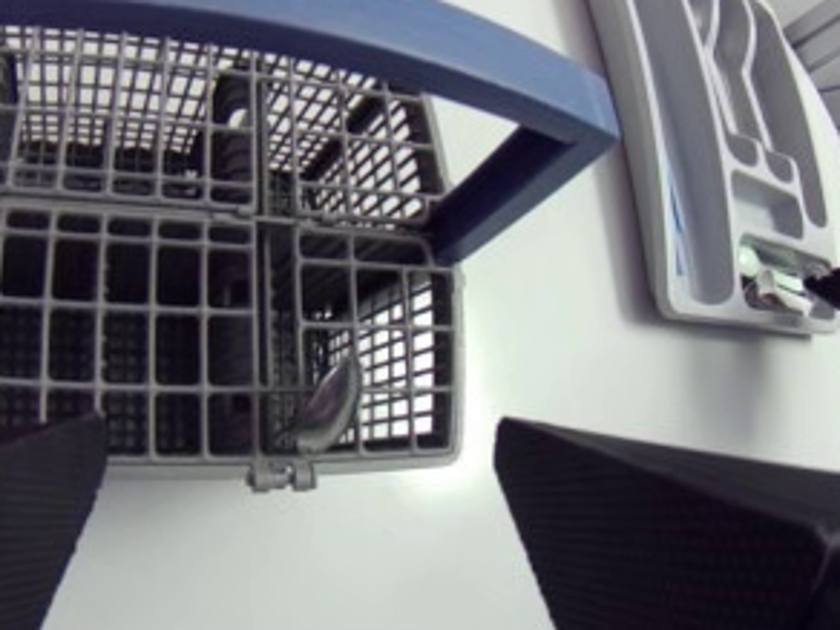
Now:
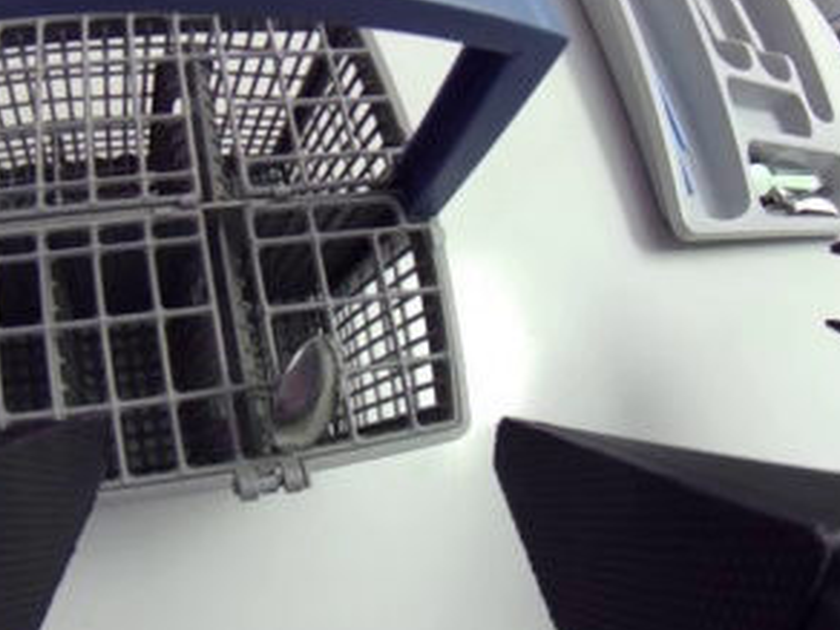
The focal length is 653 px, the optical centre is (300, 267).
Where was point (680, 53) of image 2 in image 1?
[692, 140]
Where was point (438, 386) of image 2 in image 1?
[436, 416]
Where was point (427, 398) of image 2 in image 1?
[424, 425]
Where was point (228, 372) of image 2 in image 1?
[258, 373]
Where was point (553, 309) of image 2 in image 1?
[535, 361]
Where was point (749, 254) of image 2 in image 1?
[724, 340]
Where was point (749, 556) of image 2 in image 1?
on the gripper
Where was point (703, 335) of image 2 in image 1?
[669, 408]
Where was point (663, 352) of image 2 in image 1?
[629, 418]
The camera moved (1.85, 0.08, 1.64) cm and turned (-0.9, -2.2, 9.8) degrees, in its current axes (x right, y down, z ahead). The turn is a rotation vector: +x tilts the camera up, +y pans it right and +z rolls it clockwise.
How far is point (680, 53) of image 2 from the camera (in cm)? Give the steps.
Match in image 1: (692, 140)
Lens distortion: too large to triangulate
Depth by eye ≈ 41.1 cm
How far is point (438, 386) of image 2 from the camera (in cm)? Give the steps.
Match in image 1: (436, 416)
Lens distortion: small
With the camera's turn undone = (436, 416) rotated by (0.9, 2.2, -9.8) degrees = (485, 379)
Shift in x = 485 - 438 = 47 px
Pixels from centre = 485 - 300 = 185 px
Depth = (focal length · move right - pixels from centre · move ahead) / shift = (653 · 1.85 - 185 · 1.64) / 47 = (1208.05 - 303.4) / 47 = 904.65 / 47 = 19.2 cm
